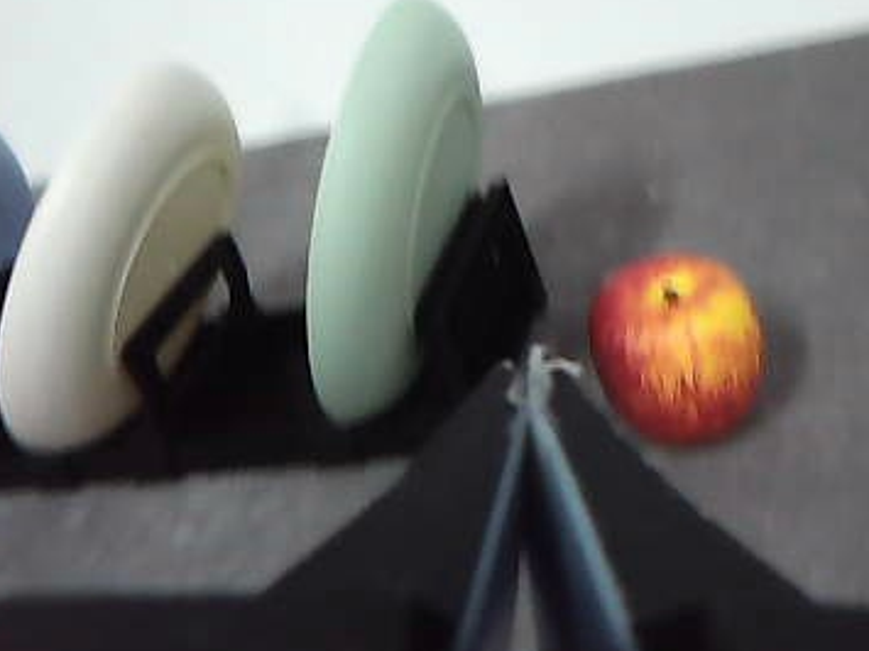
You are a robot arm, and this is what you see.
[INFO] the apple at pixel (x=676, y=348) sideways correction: 5.3 cm to the right.
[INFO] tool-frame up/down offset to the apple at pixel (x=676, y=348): 14.4 cm down.
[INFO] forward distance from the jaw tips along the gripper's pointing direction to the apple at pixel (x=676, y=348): 25.7 cm.
